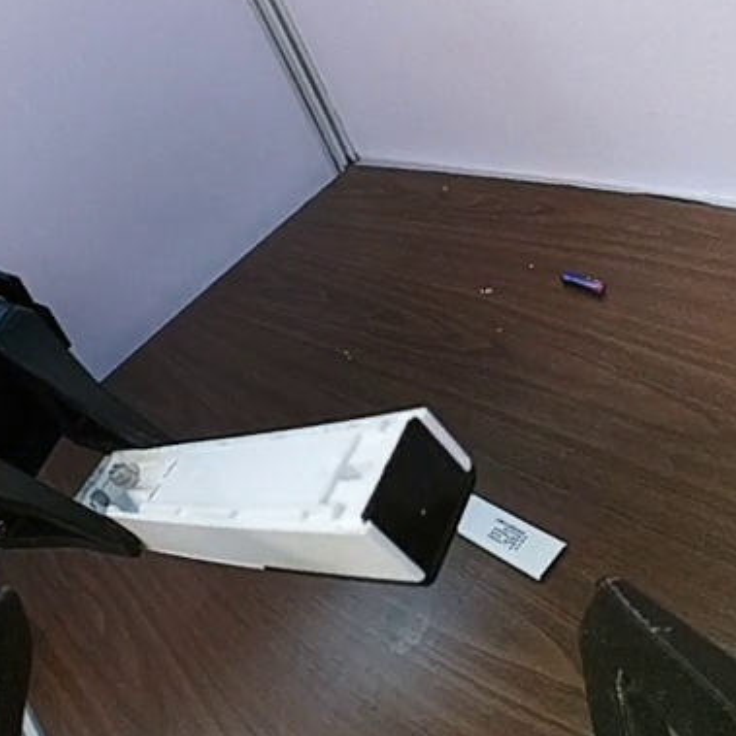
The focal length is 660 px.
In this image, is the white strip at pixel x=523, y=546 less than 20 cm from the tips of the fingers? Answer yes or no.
No.
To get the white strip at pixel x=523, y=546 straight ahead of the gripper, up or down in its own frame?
Down.
